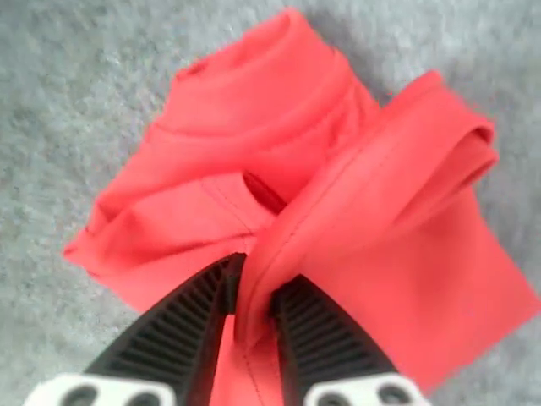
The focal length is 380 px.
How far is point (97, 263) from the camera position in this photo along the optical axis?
147 millimetres

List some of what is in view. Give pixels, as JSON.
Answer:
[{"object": "red shirt", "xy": [355, 220]}]

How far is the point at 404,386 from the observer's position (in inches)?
2.97

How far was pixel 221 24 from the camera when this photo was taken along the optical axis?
0.137m

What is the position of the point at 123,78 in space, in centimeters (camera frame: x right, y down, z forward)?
(-5.8, -4.7, 14.3)

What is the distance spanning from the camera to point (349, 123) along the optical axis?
0.130 meters

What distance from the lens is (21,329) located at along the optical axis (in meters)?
0.185

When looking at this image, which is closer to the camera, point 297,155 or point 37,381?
point 297,155

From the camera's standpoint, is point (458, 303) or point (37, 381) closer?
point (458, 303)

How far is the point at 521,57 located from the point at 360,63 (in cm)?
5.9

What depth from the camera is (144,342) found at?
0.289 feet

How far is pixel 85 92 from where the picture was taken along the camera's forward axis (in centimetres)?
14.4

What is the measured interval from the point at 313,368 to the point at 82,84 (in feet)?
0.420

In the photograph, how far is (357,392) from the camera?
75 millimetres

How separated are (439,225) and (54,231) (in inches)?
6.27

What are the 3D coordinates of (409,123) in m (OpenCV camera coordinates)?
(0.042, -0.025, 0.121)

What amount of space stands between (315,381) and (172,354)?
0.032m

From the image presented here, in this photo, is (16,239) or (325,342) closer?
(325,342)
